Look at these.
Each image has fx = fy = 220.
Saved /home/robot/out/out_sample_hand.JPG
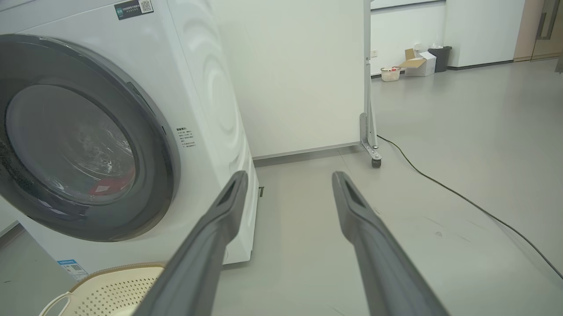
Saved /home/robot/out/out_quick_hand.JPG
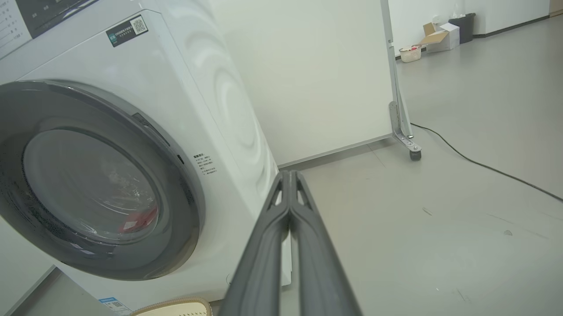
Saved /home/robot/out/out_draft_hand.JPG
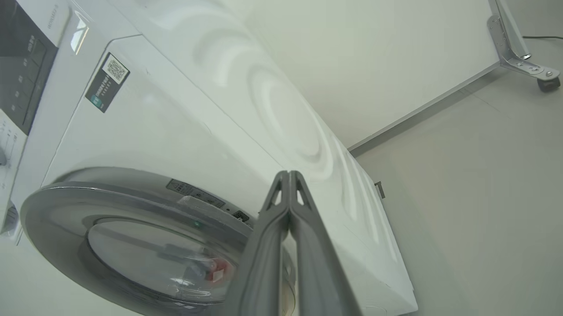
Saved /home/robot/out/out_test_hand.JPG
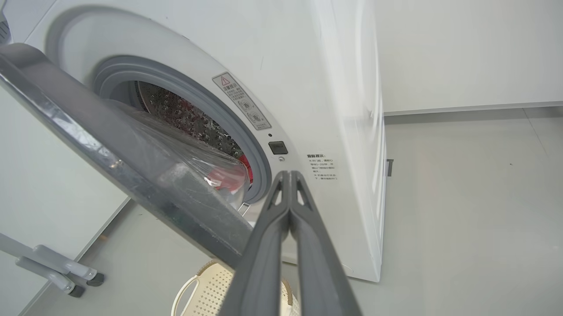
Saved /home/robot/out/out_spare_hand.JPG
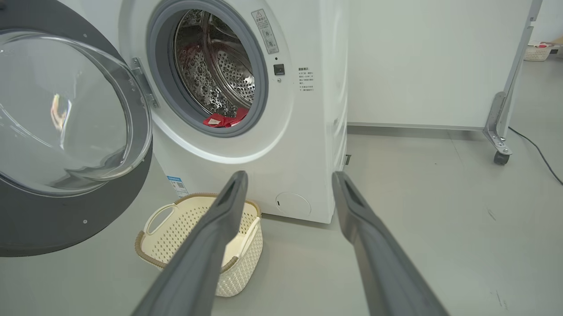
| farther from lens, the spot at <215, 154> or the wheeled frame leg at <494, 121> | The wheeled frame leg at <494, 121>. |
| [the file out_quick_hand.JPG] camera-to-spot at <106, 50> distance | 32.4 centimeters. |
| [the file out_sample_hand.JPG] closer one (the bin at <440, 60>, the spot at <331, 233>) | The spot at <331, 233>. |
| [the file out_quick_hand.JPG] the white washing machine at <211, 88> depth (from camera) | 43.8 centimeters. |
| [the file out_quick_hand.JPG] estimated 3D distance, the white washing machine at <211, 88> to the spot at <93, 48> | 19.0 centimeters. |
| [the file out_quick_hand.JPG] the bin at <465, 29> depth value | 205.8 centimeters. |
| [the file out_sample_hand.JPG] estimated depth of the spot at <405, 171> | 91.8 centimeters. |
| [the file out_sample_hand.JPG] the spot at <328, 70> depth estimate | 88.4 centimeters. |
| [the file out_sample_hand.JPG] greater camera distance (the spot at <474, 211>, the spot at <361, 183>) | The spot at <361, 183>. |
